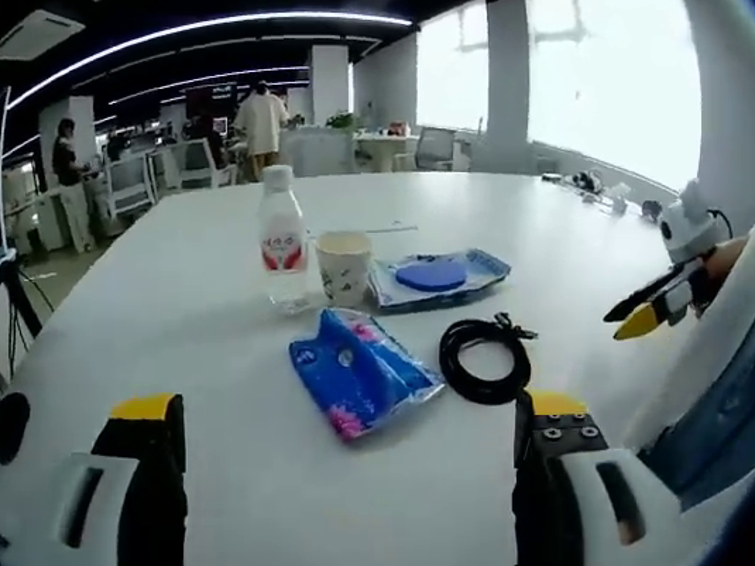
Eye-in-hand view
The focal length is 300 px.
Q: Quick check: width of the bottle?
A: 50 mm.
